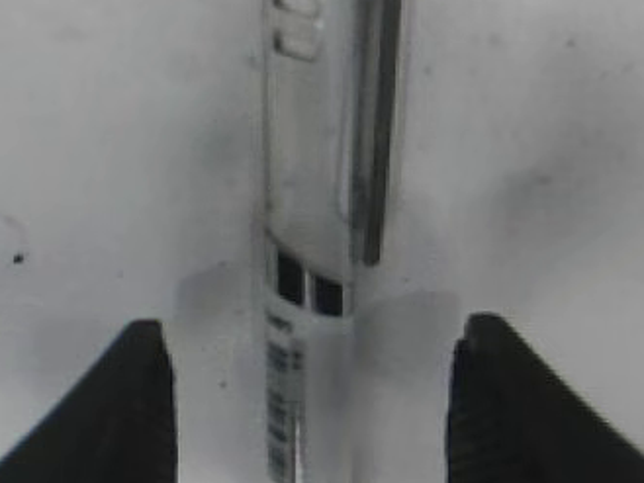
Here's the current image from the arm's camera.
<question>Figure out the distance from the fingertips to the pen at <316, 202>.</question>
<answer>Around 2.1 cm.</answer>
